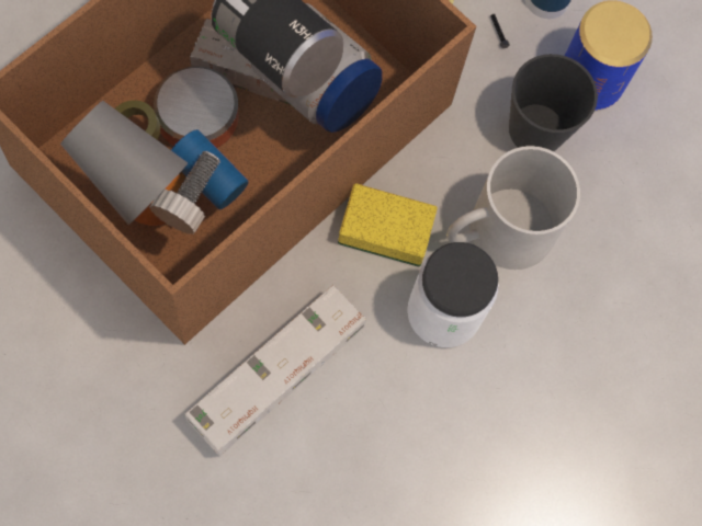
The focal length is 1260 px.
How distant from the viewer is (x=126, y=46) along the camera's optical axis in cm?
126.8

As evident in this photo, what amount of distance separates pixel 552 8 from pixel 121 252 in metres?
0.548

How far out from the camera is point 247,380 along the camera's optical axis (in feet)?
3.919

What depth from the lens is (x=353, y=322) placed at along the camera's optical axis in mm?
1219

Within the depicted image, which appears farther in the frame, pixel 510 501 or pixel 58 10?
pixel 58 10

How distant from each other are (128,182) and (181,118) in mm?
194

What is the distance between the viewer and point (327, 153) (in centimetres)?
112.5

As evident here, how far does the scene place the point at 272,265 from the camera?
4.155ft

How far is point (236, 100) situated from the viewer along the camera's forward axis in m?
1.283

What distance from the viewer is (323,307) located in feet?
4.008

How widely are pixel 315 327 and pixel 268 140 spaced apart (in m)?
0.216

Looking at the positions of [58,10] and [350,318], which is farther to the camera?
[58,10]

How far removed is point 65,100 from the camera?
1254 millimetres

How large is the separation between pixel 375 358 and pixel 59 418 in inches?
12.15

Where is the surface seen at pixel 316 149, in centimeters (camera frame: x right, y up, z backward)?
(-3.6, 11.8, -130.7)

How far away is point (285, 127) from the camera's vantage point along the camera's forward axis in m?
1.313

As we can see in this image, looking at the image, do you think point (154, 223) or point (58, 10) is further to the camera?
point (58, 10)

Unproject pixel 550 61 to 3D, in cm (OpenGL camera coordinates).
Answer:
(20.1, 20.3, -127.0)

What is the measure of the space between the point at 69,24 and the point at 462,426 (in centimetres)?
53.0

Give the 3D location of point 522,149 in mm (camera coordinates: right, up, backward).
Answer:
(165, 109, -1206)

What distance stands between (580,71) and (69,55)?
19.74 inches
